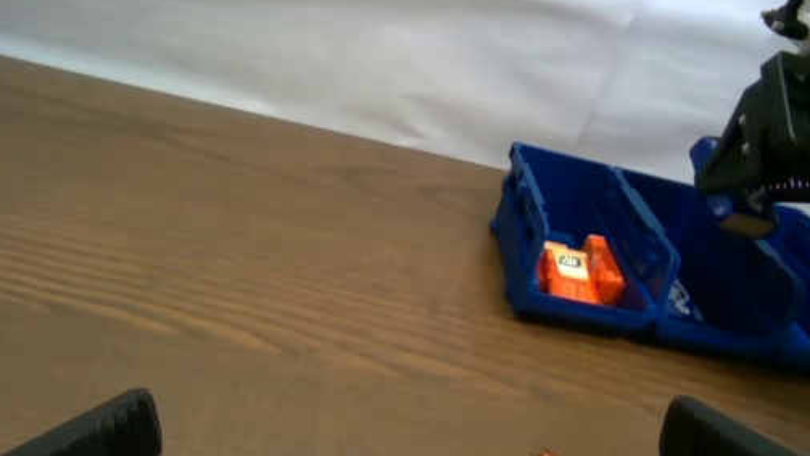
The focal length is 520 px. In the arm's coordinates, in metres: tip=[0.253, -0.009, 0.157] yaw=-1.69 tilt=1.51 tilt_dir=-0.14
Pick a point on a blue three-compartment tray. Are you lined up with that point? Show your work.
Blue three-compartment tray: at (516, 234)
Spot straight below the gripper: below the image
Error right in the image ≈ 0.107 m
Error up in the image ≈ 0.303 m
Image right, in the arm's axes = (cos(yaw), sin(yaw)) = (cos(-1.69), sin(-1.69)) = (-0.119, -0.993)
Image up, in the arm's axes = (-sin(yaw), cos(yaw)) = (0.993, -0.119)
Move = error right × image right + error up × image up = 0.107 × (-0.119, -0.993) + 0.303 × (0.993, -0.119) = (0.288, -0.142) m
Goal = tip + move = (0.253, -0.009) + (0.288, -0.142) = (0.541, -0.151) m
Length of the move = √(0.288² + (-0.142)²) = 0.321 m
Lined up (within 0.02 m)? 0.321 ≥ 0.02, so no
